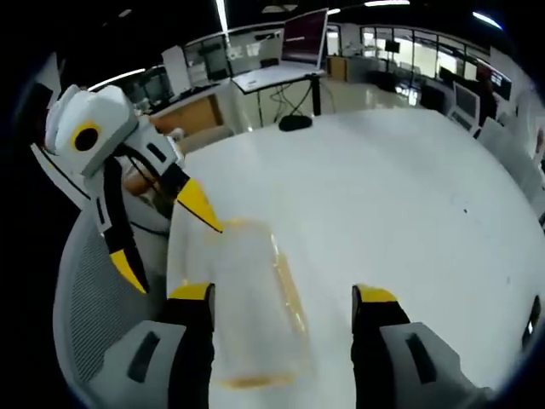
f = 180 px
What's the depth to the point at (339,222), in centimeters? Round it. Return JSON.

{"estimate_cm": 27}

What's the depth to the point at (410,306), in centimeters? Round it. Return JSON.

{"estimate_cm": 16}

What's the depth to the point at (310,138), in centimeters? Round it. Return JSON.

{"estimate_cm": 44}

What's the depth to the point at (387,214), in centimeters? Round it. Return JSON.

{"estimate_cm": 26}

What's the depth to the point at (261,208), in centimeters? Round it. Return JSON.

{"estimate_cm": 31}

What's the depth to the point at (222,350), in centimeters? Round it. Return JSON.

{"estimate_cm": 17}

